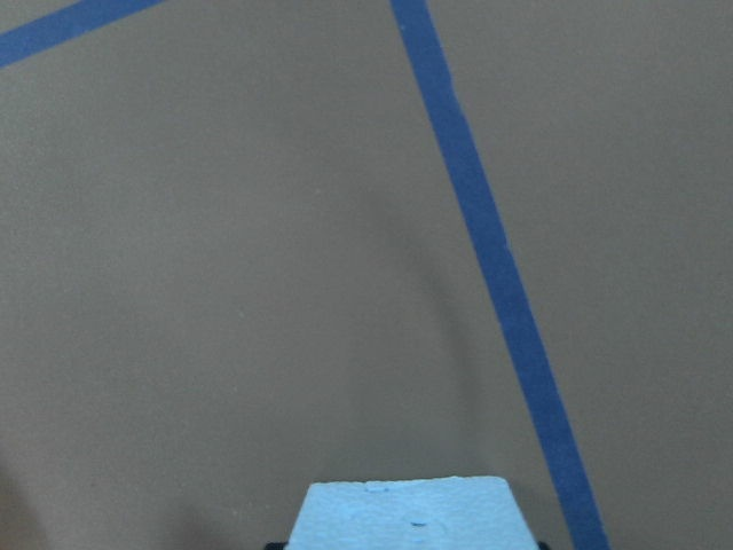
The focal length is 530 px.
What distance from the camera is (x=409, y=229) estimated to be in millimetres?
160

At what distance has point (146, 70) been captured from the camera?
6.50 inches

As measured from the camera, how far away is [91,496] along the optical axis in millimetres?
171

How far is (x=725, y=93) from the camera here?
152mm

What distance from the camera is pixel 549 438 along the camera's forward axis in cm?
15.9

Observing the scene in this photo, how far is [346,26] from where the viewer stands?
160 millimetres

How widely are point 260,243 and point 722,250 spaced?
5.35 inches

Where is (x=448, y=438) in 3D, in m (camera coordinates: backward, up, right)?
(-0.161, -0.049, 0.025)

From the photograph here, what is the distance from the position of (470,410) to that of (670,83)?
11.2cm

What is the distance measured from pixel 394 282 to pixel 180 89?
8.9 cm

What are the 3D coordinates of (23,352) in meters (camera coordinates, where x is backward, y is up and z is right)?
(-0.171, -0.024, -0.111)

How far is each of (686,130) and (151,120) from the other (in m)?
0.160

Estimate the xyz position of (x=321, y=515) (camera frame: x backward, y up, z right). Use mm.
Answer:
(-141, -63, -12)

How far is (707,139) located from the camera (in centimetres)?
15.3

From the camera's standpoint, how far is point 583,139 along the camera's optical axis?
0.155m

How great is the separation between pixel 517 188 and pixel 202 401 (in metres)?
0.117

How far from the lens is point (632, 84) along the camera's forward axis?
0.154 m

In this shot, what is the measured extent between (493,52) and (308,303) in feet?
0.304
